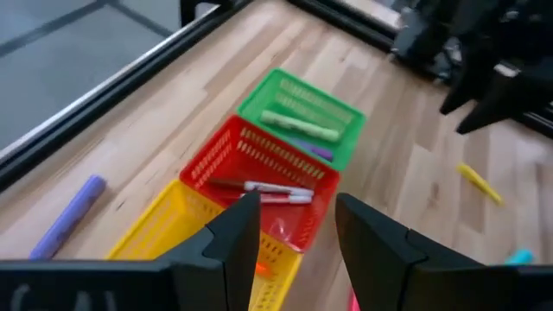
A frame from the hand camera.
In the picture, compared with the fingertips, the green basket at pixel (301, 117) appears higher.
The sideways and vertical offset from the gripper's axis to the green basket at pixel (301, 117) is 2 centimetres right and 3 centimetres down.
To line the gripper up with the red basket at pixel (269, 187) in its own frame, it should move 2 centimetres left and 10 centimetres down.
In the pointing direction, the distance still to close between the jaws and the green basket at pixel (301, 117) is 33 centimetres.
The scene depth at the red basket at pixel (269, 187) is 35 centimetres.
